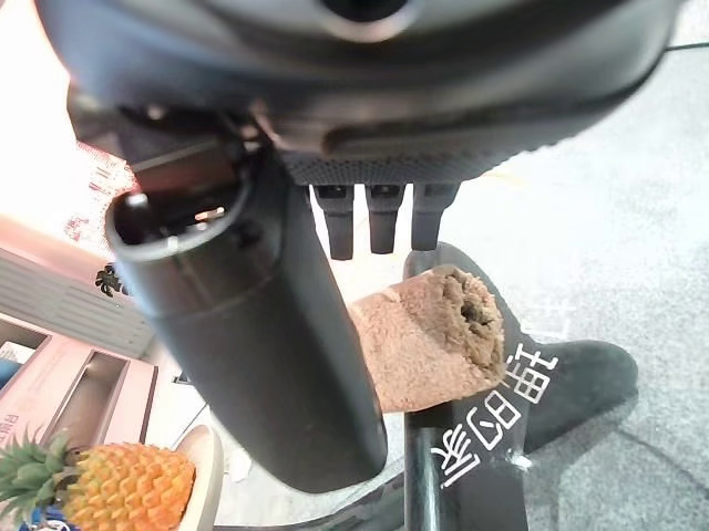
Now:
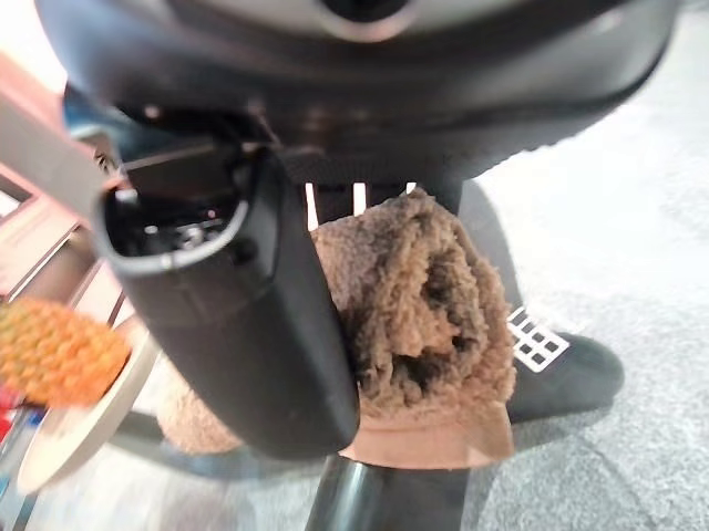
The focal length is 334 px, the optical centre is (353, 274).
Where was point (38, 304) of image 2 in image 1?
[110, 447]
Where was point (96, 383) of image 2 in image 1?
[175, 506]
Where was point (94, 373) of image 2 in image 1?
[171, 498]
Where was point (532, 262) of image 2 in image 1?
[524, 280]
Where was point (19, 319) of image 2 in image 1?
[99, 465]
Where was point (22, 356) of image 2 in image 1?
[109, 500]
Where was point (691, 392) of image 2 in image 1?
[700, 361]
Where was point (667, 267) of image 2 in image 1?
[640, 255]
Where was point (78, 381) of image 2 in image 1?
[158, 509]
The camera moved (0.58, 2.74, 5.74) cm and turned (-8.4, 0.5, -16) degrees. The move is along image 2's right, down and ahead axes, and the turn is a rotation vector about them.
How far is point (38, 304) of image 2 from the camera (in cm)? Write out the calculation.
Match in image 1: (110, 447)
Lens distortion: small
Corrected for the turn = (110, 447) rotated by (8.4, -0.5, 16) degrees = (87, 321)
Disparity in x = 87 - 38 = 49 px
Pixels from centre = 87 - 353 = -266 px
Depth = (focal length * move right - pixels from centre * move ahead) / disparity = (334 * 0.58 - (-266) * 5.74) / 49 = (193.72 - (-1526.84)) / 49 = 1720.56 / 49 = 35.1 cm
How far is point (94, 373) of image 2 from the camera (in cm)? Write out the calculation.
Match in image 1: (171, 498)
Lens distortion: small
Corrected for the turn = (171, 498) rotated by (8.4, -0.5, 16) degrees = (135, 381)
Disparity in x = 135 - 94 = 41 px
Pixels from centre = 135 - 353 = -218 px
Depth = (focal length * move right - pixels from centre * move ahead) / disparity = (334 * 0.58 - (-218) * 5.74) / 41 = (193.72 - (-1251.32)) / 41 = 1445.04 / 41 = 35.2 cm
